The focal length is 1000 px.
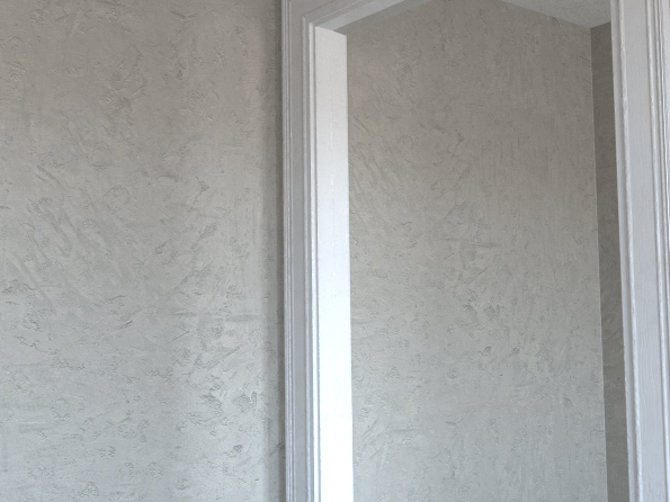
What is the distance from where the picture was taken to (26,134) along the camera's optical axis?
382cm

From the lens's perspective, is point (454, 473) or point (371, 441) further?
point (454, 473)

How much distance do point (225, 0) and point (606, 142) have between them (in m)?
2.65

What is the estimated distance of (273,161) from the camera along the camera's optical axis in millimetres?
4539

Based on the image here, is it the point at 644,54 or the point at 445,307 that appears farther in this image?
the point at 445,307

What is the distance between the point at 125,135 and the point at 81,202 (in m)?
0.35

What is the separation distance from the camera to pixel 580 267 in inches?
231

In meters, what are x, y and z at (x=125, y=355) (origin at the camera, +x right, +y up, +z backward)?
(-0.84, -0.42, -3.99)

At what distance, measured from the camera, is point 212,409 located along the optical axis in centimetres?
422

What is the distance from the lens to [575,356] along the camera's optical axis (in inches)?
227

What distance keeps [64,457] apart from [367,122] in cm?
217

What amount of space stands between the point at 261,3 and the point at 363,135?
0.80m

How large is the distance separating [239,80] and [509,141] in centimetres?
179

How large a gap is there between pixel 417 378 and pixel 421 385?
0.05 meters

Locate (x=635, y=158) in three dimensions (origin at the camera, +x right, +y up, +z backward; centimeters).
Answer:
(91, 28, -304)

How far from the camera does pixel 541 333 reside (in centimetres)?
560

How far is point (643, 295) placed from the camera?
2986 millimetres

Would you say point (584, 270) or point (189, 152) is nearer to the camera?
point (189, 152)

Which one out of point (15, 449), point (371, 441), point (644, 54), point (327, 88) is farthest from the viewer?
point (371, 441)

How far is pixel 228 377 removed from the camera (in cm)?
428

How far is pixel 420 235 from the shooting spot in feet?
16.7

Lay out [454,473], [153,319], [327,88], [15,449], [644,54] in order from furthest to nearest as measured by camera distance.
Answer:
[454,473], [327,88], [153,319], [15,449], [644,54]

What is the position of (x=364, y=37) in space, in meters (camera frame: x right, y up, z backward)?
(0.14, 1.06, -4.96)
